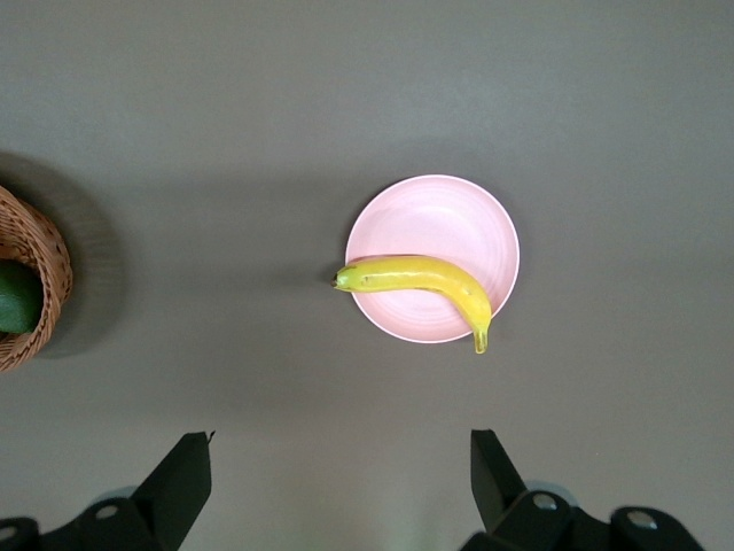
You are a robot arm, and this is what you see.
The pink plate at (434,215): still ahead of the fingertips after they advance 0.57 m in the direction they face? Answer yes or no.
No
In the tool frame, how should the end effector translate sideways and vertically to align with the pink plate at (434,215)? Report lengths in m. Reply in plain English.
To center the pink plate at (434,215) on the tool axis, the gripper moves 0.088 m to the right and 0.090 m up.
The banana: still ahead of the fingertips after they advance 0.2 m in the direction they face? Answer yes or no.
Yes
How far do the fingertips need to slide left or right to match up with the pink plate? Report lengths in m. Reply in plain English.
In the left-right direction, the pink plate is displaced from the claw by 0.088 m to the right.
